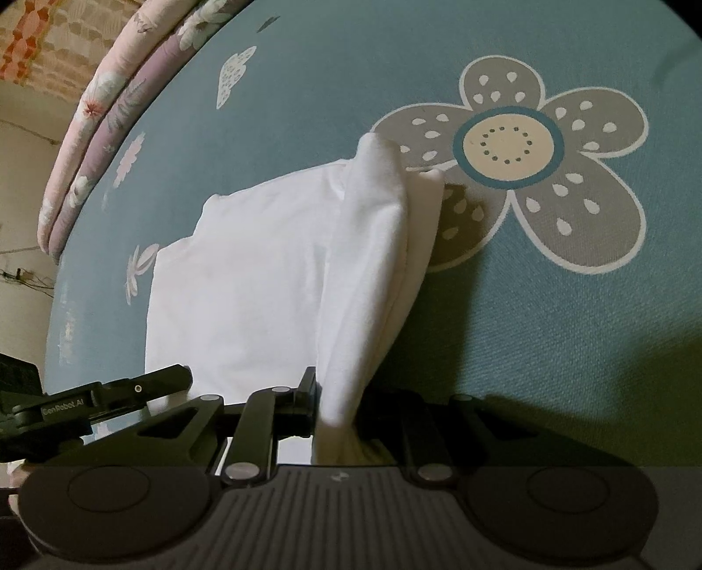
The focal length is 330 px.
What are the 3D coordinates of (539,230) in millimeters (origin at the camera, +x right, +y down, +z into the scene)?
(80, -31, 121)

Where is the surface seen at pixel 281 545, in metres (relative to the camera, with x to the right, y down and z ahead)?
(-0.012, 0.040, 0.043)

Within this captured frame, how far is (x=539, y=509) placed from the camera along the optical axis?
0.044m

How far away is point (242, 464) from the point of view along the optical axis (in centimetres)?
6.1

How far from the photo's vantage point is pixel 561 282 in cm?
11.2

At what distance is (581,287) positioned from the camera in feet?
0.350

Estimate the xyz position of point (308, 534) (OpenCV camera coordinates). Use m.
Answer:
(-0.007, 0.040, 0.046)

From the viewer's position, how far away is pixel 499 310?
0.407 ft

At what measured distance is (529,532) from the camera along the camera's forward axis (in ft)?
0.129

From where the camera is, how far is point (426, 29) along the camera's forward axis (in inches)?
7.19

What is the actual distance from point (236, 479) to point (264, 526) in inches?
0.53

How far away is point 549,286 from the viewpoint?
11.5cm

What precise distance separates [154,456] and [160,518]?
1.8cm

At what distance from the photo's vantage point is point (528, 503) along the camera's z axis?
46 millimetres
